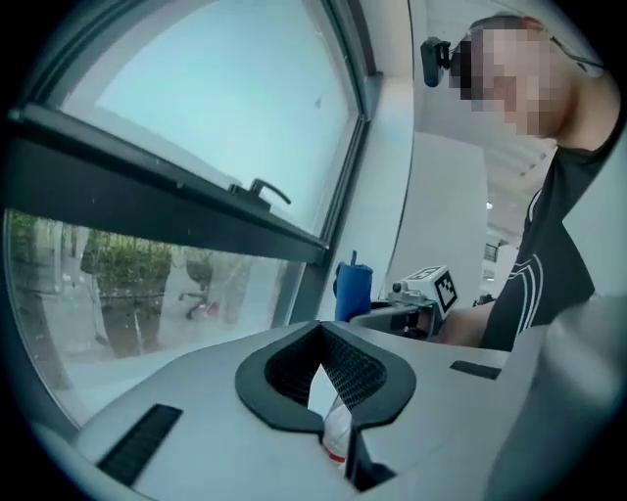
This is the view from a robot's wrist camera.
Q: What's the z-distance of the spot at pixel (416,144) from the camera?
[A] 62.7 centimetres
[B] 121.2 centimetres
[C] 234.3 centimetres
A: A
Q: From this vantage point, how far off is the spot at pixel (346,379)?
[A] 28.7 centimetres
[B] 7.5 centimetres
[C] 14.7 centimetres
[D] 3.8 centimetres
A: B
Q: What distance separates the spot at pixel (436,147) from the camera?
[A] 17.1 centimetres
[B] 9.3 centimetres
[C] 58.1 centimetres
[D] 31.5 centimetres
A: C
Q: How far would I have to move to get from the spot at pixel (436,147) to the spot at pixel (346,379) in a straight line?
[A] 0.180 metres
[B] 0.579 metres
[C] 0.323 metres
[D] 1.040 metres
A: D
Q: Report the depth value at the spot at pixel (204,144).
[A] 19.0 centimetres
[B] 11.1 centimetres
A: A
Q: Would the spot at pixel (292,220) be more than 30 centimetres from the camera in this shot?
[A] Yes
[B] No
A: A
